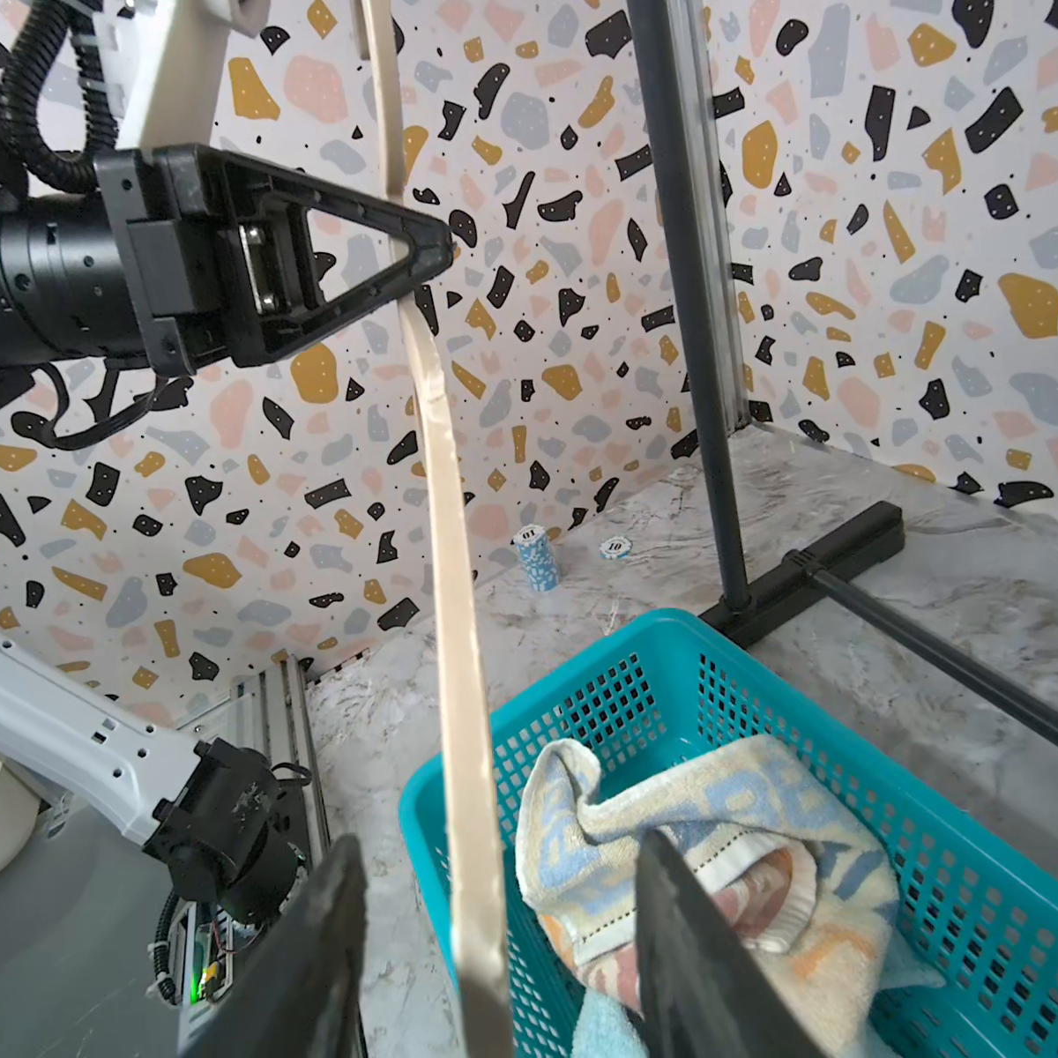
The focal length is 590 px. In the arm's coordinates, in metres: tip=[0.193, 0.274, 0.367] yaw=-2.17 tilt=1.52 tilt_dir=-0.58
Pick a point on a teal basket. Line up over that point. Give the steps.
Teal basket: pixel (1056, 986)
Going straight down, the gripper lands at: (504, 863)
Error right in the image ≈ 0.177 m
Error up in the image ≈ 0.085 m (measured parallel to the ground, though from here the point appears below the landing spot)
Image right, in the arm's axes = (cos(yaw), sin(yaw)) = (cos(-2.17), sin(-2.17)) = (-0.564, -0.826)
Image up, in the arm's axes = (-sin(yaw), cos(yaw)) = (0.826, -0.564)
Move = error right * image right + error up * image up = 0.177 * (-0.564, -0.826) + 0.085 * (0.826, -0.564) = (-0.030, -0.194) m
Goal = tip + move = (0.193, 0.274) + (-0.030, -0.194) = (0.163, 0.080) m
Length of the move = sqrt((-0.030)^2 + (-0.194)^2) = 0.196 m
Lined up before the move (within 0.02 m)? 0.196 >= 0.02, so no
